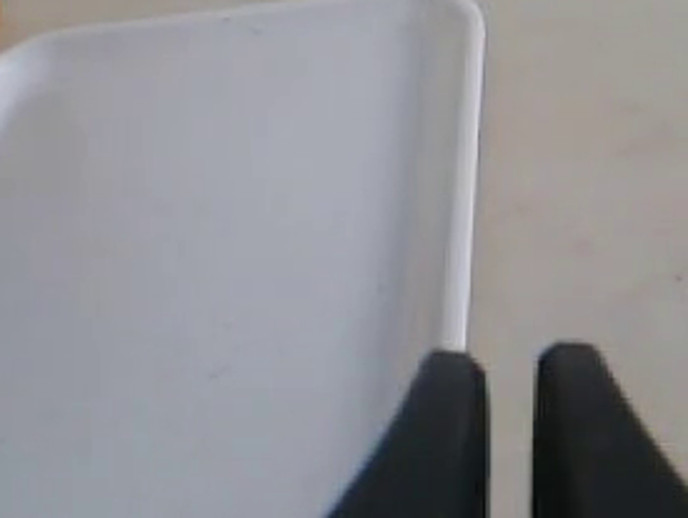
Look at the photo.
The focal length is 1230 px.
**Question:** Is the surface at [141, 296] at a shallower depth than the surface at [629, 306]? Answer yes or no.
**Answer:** no

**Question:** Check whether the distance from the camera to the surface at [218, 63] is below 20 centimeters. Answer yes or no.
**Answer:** no

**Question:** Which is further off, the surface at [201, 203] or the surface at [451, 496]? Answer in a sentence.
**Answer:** Out of the surface at [201, 203] and the surface at [451, 496], the one further from the camera is the surface at [201, 203].

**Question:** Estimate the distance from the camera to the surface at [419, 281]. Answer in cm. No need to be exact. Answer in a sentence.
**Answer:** The estimated depth of the surface at [419, 281] from the camera is 36 centimeters.

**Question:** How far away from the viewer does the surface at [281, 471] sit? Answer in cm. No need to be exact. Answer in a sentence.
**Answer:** The range from the camera to the surface at [281, 471] is 33 centimeters.

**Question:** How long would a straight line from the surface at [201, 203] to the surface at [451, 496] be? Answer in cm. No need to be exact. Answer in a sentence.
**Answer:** The estimated distance from the surface at [451, 496] to the surface at [201, 203] is 33 centimeters.

